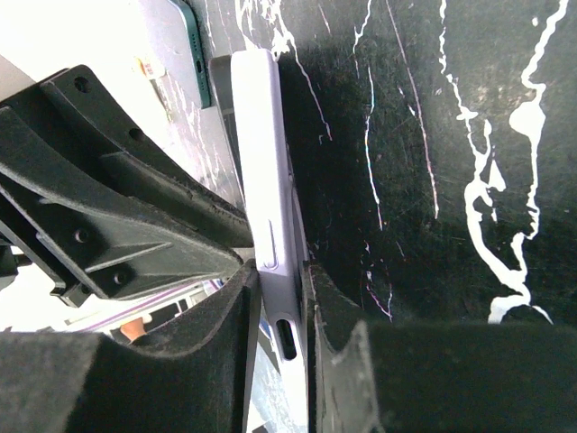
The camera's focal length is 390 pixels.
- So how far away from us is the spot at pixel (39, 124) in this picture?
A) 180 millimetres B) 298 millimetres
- A)
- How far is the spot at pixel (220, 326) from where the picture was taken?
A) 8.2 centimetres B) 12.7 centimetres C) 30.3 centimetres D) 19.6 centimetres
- A)
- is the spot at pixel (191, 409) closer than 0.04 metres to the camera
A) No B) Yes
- A)
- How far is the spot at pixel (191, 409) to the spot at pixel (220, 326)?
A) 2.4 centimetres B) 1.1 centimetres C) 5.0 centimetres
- A)
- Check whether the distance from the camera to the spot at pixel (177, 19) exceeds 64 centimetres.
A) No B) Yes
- A)
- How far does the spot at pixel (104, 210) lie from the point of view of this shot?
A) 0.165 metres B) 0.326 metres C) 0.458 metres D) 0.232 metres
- A)
